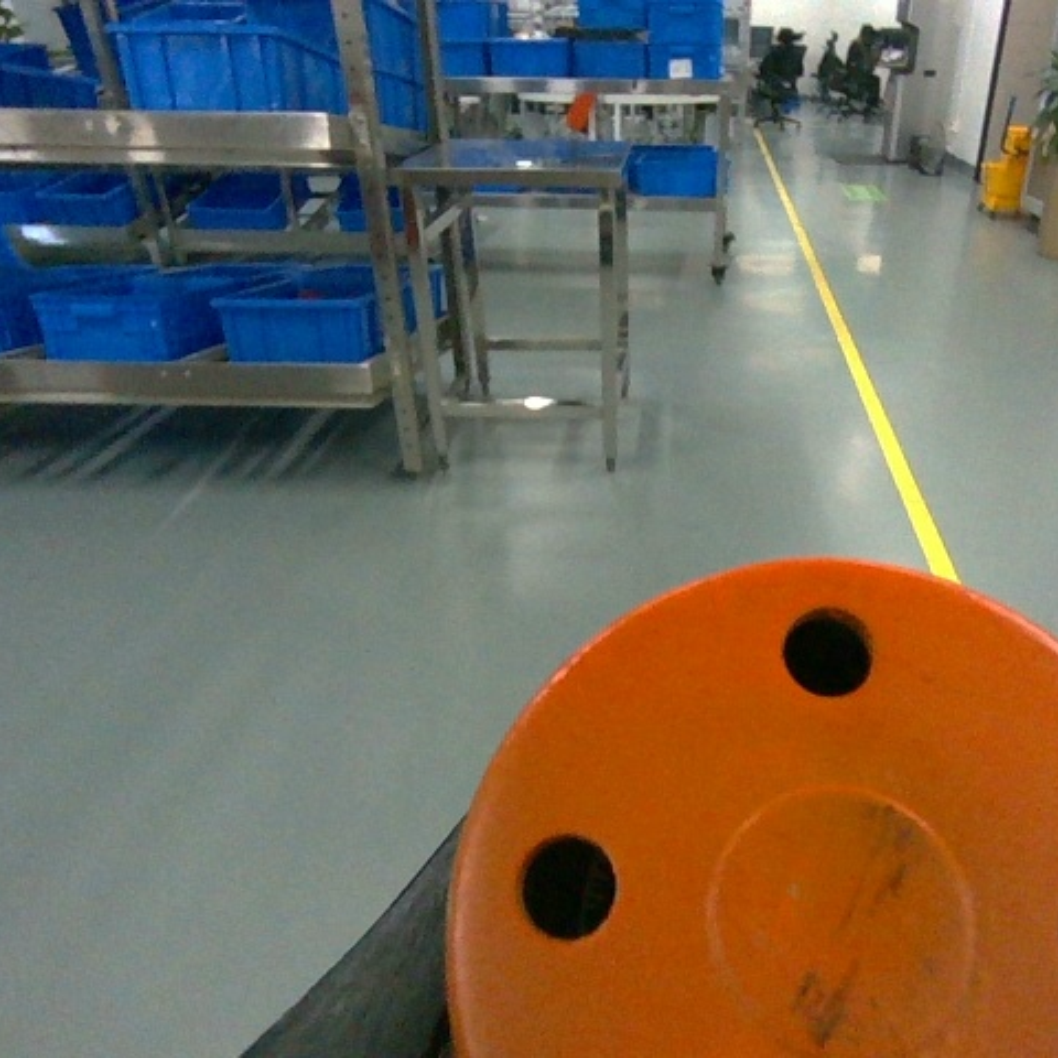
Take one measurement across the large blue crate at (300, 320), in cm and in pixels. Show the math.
True size ≈ 35.9 cm
Endpoints: (226, 333), (376, 307)
Size in pixels = √((376 − 226)² + (333 − 307)²) = 152 px
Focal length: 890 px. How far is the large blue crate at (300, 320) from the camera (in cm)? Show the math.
Distance from the camera = focal length × true size / size in pixels = 890 × 35.9 / 152 = 210.2 cm
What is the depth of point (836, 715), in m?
0.08
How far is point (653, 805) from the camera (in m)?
0.08
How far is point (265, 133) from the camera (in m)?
1.86
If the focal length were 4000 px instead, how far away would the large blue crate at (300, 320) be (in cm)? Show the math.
Distance from the camera = focal length × true size / size in pixels = 4000 × 35.9 / 152 = 944.7 cm
